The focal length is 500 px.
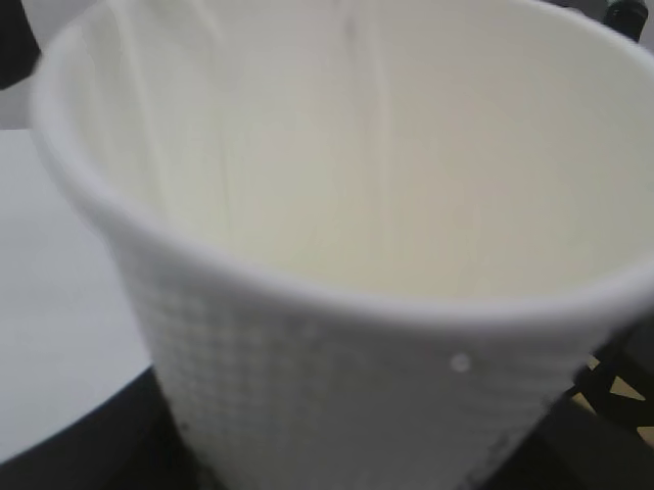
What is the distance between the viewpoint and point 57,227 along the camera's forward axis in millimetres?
466

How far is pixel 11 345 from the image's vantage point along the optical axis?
355 millimetres

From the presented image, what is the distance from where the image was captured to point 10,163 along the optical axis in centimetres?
55.2

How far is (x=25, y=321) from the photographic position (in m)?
0.37

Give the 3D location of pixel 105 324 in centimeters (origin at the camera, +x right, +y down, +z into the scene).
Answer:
(-16.4, 7.1, 37.5)

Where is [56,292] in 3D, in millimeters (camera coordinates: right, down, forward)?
(-213, 50, 399)

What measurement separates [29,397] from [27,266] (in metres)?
0.14

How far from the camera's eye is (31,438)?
301 millimetres

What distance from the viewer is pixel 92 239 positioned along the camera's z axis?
45.5 centimetres

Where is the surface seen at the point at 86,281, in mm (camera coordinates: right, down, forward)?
(-195, 43, 411)

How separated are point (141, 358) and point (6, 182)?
297mm

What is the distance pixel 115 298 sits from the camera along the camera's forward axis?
0.40 meters

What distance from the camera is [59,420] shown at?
0.31m

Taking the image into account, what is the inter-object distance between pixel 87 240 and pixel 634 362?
446mm

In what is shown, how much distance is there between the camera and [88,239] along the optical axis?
17.88 inches
